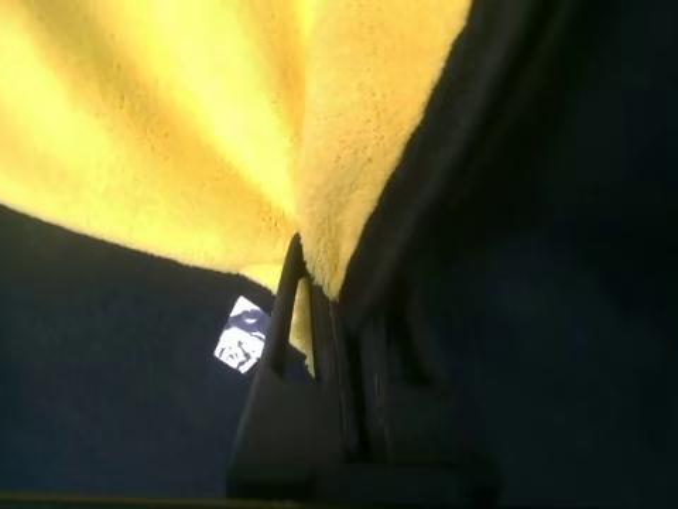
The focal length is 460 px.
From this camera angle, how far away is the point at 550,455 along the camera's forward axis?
0.490ft

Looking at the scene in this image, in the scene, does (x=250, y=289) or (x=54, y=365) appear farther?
(x=54, y=365)

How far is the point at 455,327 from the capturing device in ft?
0.481

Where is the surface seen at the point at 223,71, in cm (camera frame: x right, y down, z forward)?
(-3.8, -6.0, 14.8)

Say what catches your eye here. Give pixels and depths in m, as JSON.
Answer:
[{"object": "yellow towel", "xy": [136, 127], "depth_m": 0.162}]

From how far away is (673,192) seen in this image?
0.414ft

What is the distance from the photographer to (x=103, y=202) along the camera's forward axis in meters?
0.172

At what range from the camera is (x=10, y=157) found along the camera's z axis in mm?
177

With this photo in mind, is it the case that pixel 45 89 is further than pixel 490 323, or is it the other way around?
pixel 45 89

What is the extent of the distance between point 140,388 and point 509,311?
0.143 m

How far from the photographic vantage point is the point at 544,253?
0.136 metres

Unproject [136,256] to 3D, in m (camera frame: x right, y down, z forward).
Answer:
(-0.076, 0.001, 0.166)

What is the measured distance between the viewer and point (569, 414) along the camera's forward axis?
14.5cm

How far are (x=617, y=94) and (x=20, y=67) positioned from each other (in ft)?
0.659

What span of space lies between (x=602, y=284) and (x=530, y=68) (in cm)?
6.3

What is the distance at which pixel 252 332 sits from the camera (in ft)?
0.536

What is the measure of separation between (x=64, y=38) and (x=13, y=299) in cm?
10.9

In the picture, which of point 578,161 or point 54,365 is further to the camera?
point 54,365
